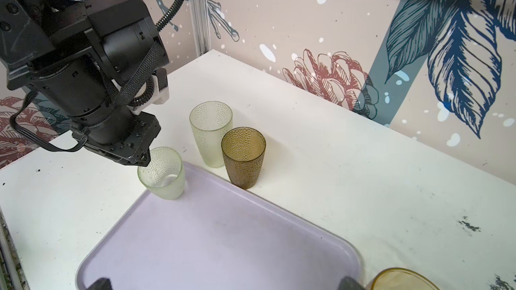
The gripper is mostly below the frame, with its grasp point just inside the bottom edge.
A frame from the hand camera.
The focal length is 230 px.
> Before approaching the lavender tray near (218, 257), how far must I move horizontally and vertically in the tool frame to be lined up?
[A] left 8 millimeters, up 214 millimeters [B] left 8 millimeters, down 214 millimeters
B
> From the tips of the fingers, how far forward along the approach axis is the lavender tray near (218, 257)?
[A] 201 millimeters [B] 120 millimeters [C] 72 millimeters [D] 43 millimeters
A
